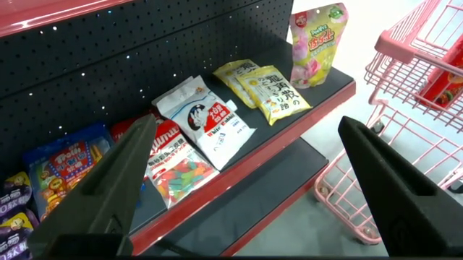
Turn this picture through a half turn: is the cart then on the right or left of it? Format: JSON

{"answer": "left"}

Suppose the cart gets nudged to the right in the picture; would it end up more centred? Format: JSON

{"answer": "no"}

